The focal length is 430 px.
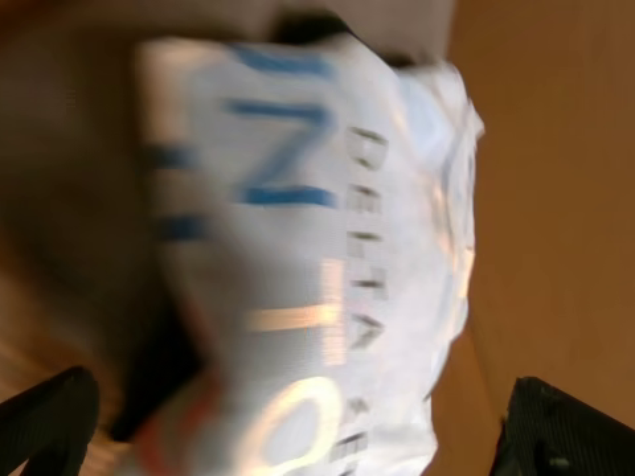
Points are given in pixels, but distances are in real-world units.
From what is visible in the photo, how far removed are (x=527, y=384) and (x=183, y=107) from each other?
0.124 metres

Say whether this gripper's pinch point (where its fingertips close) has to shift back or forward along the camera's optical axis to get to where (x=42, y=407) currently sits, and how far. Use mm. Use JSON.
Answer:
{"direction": "back", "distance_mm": 21}

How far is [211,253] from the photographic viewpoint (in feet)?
0.456

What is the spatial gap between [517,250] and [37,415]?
55.0 cm

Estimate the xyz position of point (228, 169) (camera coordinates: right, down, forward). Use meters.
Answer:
(-0.030, -0.023, 0.143)

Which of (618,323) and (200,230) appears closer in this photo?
(200,230)

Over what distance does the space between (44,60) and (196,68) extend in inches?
3.73

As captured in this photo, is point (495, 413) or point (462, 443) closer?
point (462, 443)

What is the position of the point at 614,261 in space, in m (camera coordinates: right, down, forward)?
(0.321, 0.025, 0.469)

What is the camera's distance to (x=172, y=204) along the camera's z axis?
0.140 metres

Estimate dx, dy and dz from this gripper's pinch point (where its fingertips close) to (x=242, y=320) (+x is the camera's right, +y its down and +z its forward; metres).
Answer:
(-0.021, -0.007, 0.046)

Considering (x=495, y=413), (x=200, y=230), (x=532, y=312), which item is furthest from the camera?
(x=495, y=413)

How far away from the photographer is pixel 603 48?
0.318m

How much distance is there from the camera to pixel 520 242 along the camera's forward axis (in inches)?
20.61

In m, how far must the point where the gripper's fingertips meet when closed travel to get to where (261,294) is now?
0.052

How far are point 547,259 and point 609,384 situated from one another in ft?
0.943

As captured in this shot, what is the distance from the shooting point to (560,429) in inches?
3.06

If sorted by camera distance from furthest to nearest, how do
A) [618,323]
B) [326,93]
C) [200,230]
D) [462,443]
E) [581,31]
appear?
1. [462,443]
2. [618,323]
3. [581,31]
4. [326,93]
5. [200,230]

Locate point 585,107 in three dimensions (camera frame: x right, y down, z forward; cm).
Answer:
(22.1, -10.8, 35.8)

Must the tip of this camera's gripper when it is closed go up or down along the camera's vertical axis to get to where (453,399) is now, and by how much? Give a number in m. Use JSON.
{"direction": "down", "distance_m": 0.233}

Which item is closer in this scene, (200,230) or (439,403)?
(200,230)

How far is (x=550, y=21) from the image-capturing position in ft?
1.057

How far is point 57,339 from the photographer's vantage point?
0.714 ft

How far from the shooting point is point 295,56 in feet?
0.520

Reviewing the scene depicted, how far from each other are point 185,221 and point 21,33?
12.5 centimetres

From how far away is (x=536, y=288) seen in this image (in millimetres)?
575
